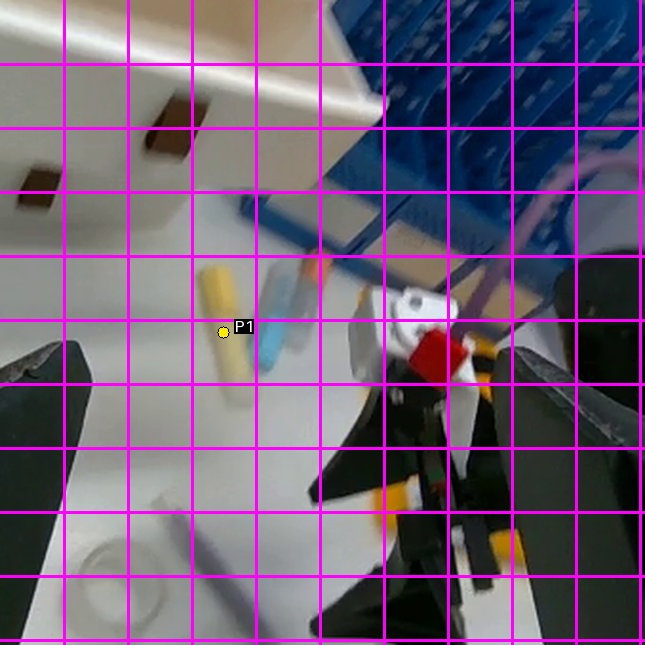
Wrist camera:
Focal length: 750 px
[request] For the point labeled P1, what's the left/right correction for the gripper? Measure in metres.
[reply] That's 0.062 m left.
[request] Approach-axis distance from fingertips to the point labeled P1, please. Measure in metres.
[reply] 0.236 m.
